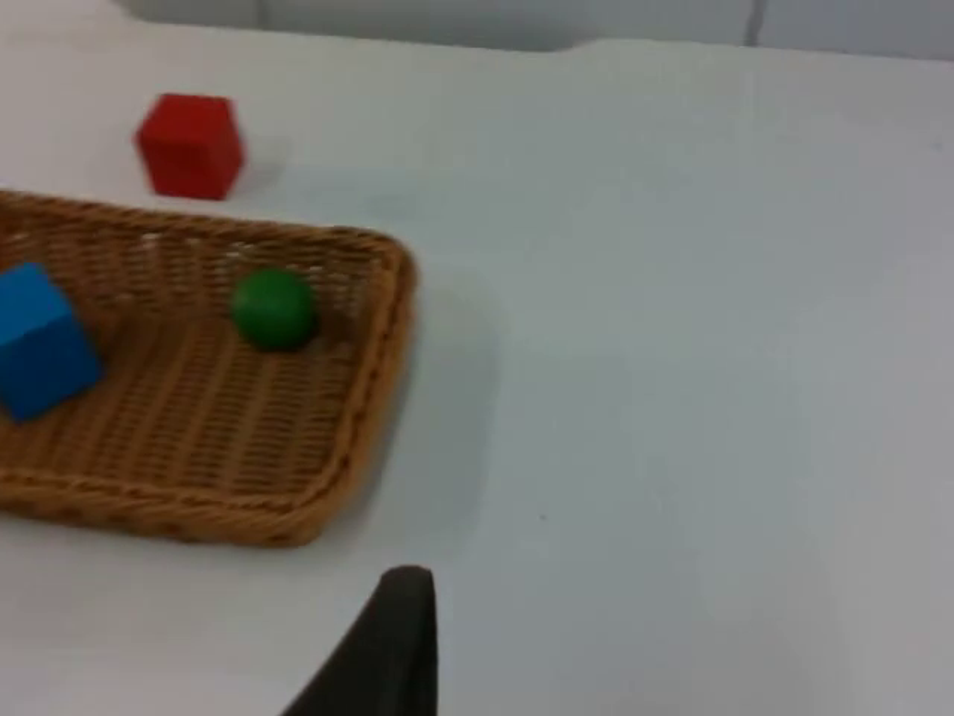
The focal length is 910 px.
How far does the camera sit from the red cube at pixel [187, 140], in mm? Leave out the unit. 572
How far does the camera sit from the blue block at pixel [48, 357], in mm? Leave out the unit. 459
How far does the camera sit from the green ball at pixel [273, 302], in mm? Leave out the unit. 481
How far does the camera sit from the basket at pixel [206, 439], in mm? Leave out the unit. 462
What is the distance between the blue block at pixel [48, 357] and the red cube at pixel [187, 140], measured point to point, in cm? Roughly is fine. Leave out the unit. 18
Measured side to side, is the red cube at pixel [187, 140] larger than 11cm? no
